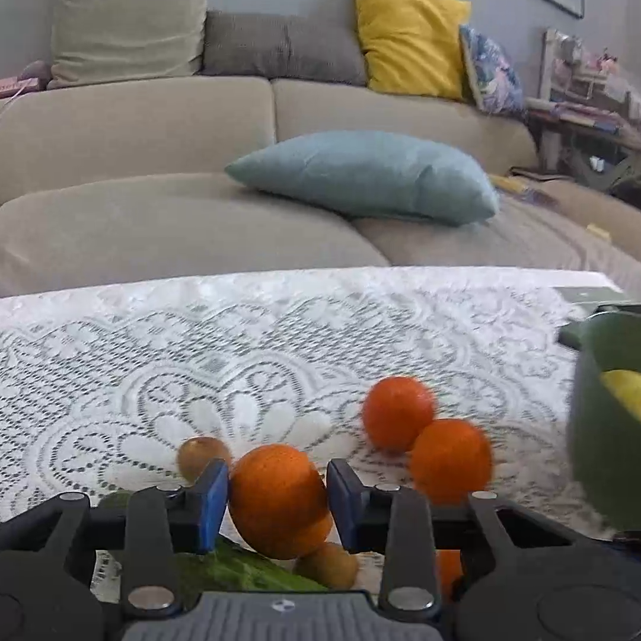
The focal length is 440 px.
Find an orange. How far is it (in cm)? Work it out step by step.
Pixel: (399, 405)
Edges: (371, 442), (420, 382)
Size in the image = √((420 − 371)² + (442 − 382)²) = 77 px
True size ≈ 4.3 cm
Depth = focal length × true size ÷ size in the image = 440 × 4.3 ÷ 77 = 24.6 cm
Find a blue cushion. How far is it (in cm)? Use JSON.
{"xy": [347, 172], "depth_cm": 65.6}
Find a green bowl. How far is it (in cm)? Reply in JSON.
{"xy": [637, 480], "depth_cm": 15.6}
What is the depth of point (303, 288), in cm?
44.0
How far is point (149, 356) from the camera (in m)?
0.324
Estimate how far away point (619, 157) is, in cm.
109.3
